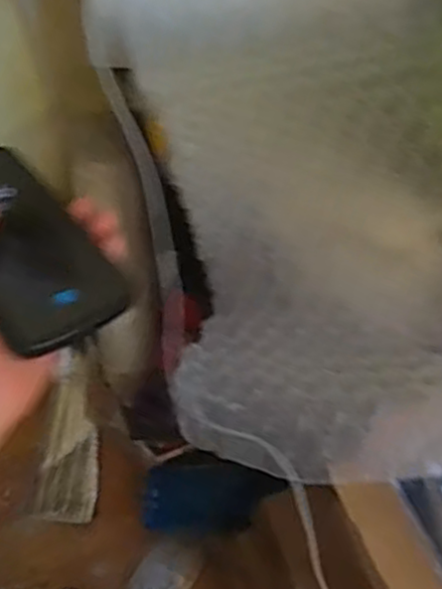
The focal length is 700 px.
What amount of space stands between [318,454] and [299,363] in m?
0.103

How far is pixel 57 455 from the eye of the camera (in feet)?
4.720

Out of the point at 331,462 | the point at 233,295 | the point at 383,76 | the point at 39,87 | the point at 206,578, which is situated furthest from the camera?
the point at 206,578

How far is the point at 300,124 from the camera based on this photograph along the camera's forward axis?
712mm

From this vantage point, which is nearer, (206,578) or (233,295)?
(233,295)

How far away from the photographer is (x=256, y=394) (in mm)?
676

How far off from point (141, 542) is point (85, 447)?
21.3cm

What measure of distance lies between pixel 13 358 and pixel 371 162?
44.5 centimetres

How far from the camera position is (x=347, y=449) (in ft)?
1.982

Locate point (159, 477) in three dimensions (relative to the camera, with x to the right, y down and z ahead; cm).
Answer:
(-10.7, 31.5, 124.8)

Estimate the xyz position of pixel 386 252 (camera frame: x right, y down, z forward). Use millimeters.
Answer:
(173, -44, 726)

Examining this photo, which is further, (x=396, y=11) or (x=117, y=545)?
(x=117, y=545)

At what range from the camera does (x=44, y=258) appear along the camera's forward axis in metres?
1.045

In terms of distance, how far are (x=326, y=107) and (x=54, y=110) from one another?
58.4 cm

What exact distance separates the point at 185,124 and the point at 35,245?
422 millimetres

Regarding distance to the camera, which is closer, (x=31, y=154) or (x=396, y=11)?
(x=396, y=11)

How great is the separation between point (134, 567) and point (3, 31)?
3.182 feet

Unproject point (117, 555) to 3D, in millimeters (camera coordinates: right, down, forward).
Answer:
(-194, 487, 1358)

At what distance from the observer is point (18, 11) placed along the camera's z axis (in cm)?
97.8

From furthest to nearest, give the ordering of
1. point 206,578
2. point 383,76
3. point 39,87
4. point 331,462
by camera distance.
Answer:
point 206,578, point 39,87, point 383,76, point 331,462

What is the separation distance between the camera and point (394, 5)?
2.306 feet

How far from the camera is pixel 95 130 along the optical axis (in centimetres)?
118.2

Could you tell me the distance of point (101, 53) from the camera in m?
0.757
